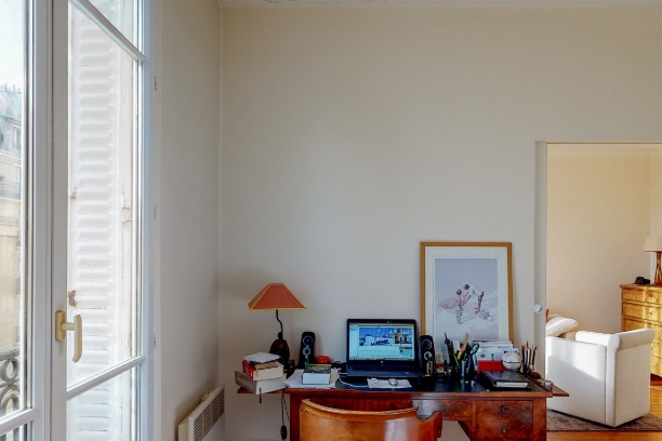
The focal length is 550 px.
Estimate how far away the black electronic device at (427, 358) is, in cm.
290.6
